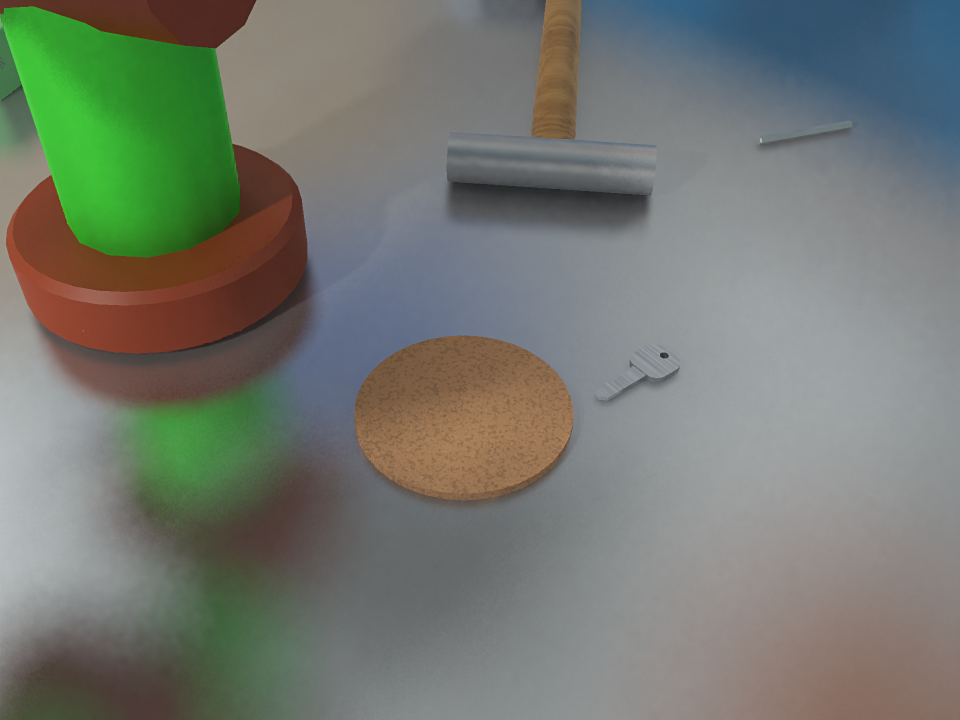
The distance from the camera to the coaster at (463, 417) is 39.7 centimetres.
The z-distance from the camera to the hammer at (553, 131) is 52.4 centimetres.
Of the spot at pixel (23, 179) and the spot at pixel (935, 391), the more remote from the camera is the spot at pixel (23, 179).
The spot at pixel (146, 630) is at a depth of 32.7 centimetres.
